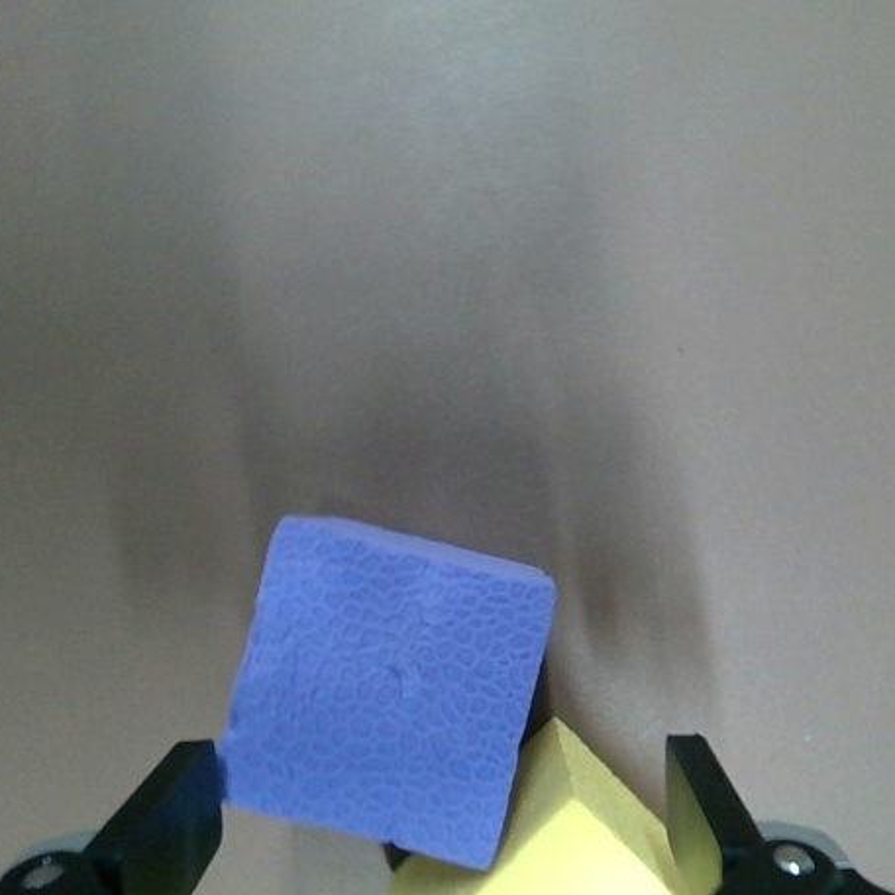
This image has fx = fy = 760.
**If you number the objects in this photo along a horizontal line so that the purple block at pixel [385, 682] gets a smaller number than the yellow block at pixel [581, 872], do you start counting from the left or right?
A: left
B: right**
A

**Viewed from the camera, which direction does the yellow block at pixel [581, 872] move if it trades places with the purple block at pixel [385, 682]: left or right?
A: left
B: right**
A

